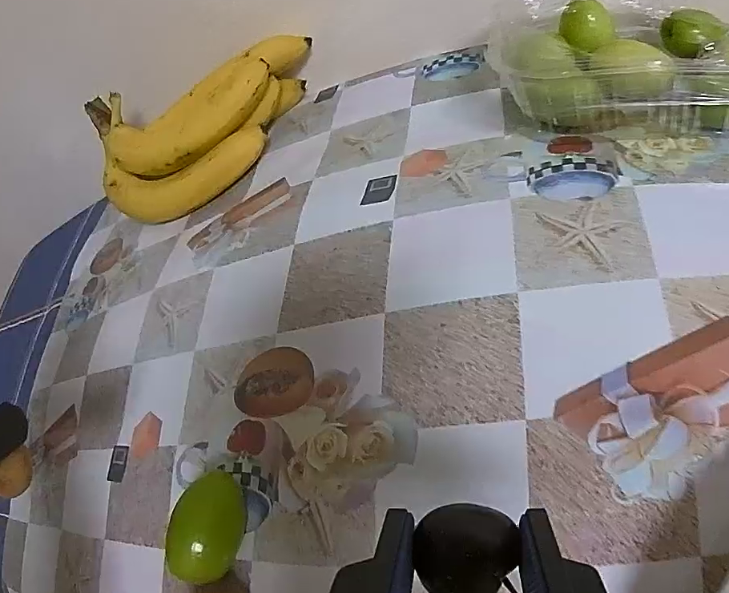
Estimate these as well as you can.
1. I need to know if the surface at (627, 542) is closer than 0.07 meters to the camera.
nope
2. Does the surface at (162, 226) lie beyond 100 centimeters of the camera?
nope
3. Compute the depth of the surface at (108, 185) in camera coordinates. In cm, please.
41.6 centimeters from the camera.
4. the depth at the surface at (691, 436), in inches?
Looks like 6.1 inches.
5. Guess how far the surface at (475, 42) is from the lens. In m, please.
Estimated at 0.376 meters.
